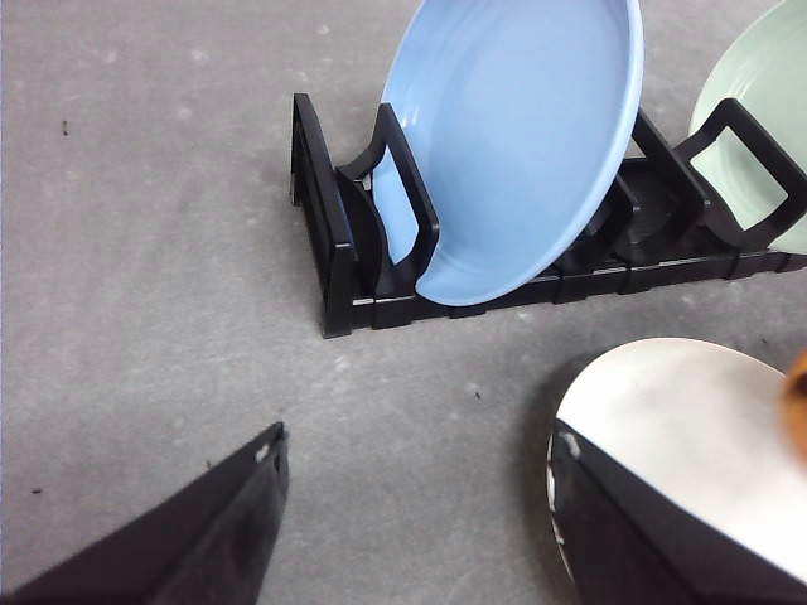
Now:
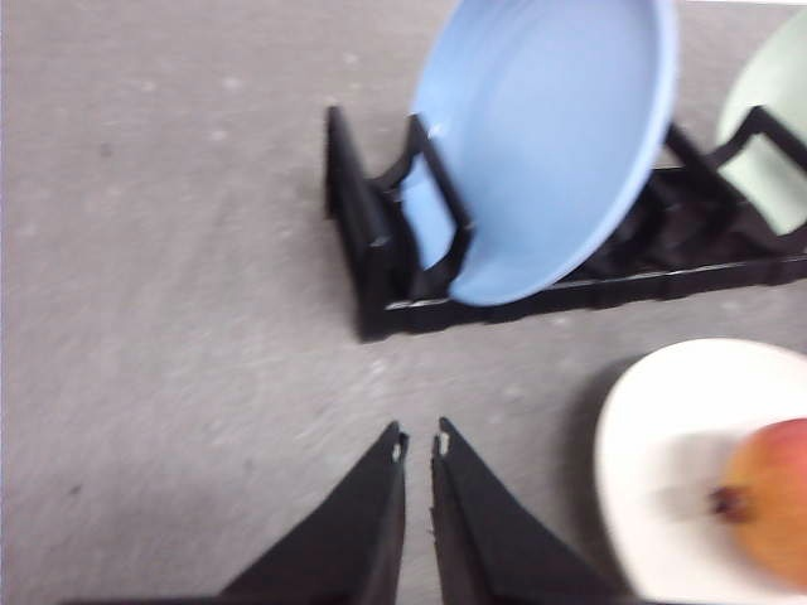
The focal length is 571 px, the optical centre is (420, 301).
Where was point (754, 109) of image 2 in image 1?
[723, 101]
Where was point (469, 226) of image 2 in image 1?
[436, 225]
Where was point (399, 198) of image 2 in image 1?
[368, 186]
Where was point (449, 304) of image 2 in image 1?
[415, 299]
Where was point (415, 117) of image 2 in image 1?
[383, 107]
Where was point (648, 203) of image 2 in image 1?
[613, 202]
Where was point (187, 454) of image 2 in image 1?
[148, 453]
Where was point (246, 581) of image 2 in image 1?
on the gripper
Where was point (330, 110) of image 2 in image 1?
[298, 97]
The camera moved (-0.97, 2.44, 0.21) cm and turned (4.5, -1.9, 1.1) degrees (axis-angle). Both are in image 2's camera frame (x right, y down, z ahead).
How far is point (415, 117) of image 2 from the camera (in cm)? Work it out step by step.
Match in image 1: (383, 107)
Lens distortion: small
Without the rotation = (383, 107) rotated by (-4.5, 1.9, -1.1) degrees = (399, 157)
Shift in y = 157 - 117 = 40 px
Pixels from centre = 157 - 301 = -144 px
Depth = (focal length · move down - pixels from centre · move ahead) / shift = (571 · 2.44 - (-144) · 0.21) / 40 = (1393.24 - (-30.24)) / 40 = 1423.48 / 40 = 35.6 cm
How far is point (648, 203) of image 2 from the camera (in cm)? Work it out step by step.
Match in image 1: (613, 202)
Lens distortion: small
Without the rotation = (613, 202) rotated by (-4.5, 1.9, -1.1) degrees = (631, 243)
Shift in y = 243 - 203 = 40 px
Pixels from centre = 243 - 301 = -58 px
Depth = (focal length · move down - pixels from centre · move ahead) / shift = (571 · 2.44 - (-58) · 0.21) / 40 = (1393.24 - (-12.18)) / 40 = 1405.42 / 40 = 35.1 cm
